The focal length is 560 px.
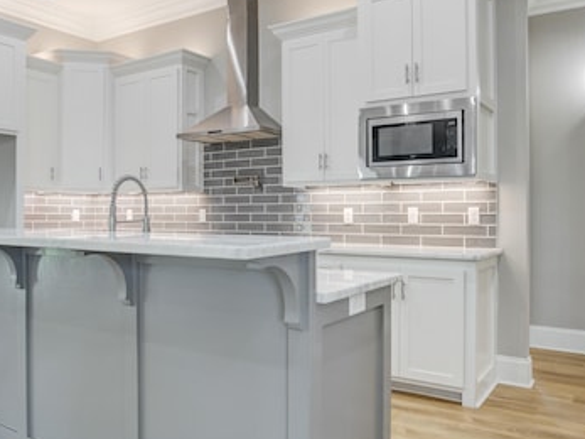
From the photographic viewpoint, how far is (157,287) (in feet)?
6.50

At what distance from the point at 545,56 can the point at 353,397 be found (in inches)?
157

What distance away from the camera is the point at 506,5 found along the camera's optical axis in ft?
12.3

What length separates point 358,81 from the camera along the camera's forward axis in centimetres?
387

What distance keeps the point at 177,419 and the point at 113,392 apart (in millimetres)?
333

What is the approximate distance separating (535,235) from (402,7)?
239cm

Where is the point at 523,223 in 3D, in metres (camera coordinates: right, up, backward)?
(1.49, -0.02, -3.73)

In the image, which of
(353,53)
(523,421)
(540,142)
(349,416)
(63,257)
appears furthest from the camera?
(540,142)

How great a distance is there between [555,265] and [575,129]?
1134mm

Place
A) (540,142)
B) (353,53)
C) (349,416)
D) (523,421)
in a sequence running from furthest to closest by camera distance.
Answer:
(540,142)
(353,53)
(523,421)
(349,416)

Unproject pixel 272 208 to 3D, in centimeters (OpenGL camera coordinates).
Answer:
(-18, 10, -479)

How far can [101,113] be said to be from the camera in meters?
5.36

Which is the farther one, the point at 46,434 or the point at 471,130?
the point at 471,130

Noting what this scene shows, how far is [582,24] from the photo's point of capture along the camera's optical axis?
4665mm

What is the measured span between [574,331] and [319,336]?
3769mm

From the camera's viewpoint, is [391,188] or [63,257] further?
[391,188]

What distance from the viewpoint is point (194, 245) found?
1.44m

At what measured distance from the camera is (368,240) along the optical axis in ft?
14.1

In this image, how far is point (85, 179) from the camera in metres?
5.33

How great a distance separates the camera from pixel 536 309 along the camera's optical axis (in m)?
4.88

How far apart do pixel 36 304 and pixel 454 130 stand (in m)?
2.52

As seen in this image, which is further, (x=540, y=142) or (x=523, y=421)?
(x=540, y=142)

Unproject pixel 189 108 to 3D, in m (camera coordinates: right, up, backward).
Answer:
(-0.95, 1.02, -5.07)
